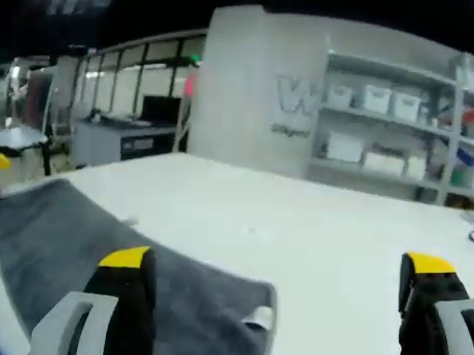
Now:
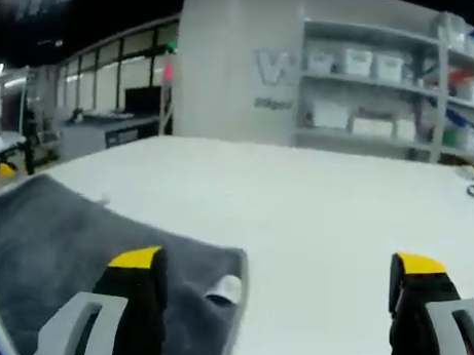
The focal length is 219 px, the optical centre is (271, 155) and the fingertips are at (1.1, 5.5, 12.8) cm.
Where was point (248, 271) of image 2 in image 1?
[277, 304]
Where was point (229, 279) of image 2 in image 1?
[263, 310]
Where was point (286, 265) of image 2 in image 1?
[308, 299]
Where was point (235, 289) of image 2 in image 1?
[268, 318]
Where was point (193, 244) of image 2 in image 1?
[225, 275]
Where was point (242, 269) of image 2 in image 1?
[272, 301]
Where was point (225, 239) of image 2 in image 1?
[254, 272]
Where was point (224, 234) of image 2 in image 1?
[252, 267]
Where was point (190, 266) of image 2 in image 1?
[226, 296]
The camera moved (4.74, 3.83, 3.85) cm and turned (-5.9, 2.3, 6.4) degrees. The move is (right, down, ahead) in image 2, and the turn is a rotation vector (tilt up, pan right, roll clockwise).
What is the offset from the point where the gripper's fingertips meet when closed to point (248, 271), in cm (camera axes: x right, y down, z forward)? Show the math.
Same point in image 1: (277, 304)
Lens distortion: too large to triangulate
Depth by eye: about 25.0 cm
Right of the camera: about -3.0 cm
Down from the camera: about 14.8 cm
Offset = (right, down, depth) - fingertips = (-3.0, 14.8, 25.0) - (1.1, 5.5, 12.8) = (-4.1, 9.3, 12.2) cm
Between the fingers? no
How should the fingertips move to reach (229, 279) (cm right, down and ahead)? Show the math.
Same point in image 1: (263, 310)
Lens distortion: too large to triangulate
Depth by eye: about 21.5 cm
Right of the camera: about -4.8 cm
Down from the camera: about 14.1 cm
Offset = (right, down, depth) - fingertips = (-4.8, 14.1, 21.5) - (1.1, 5.5, 12.8) = (-5.9, 8.6, 8.7) cm
Between the fingers? no
